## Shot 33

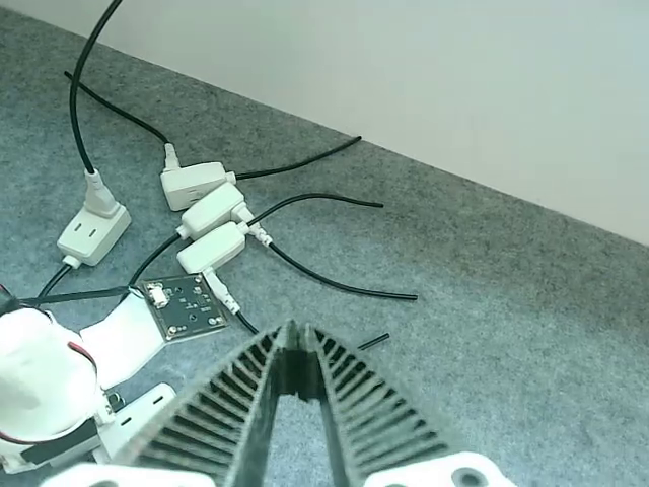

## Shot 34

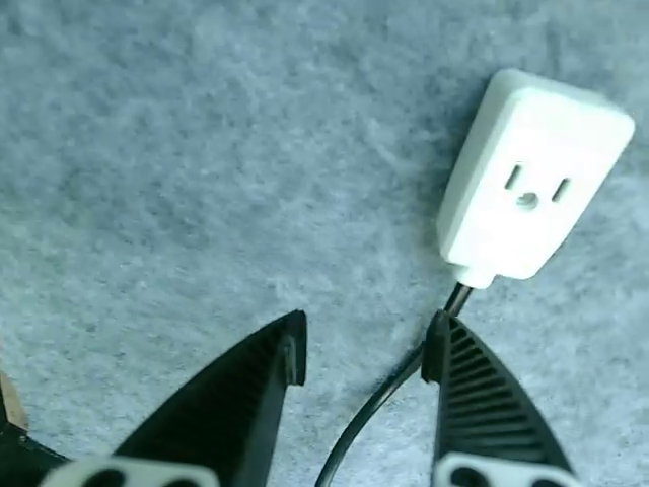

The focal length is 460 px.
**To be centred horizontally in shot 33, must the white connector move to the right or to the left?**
Right

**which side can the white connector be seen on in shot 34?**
Right

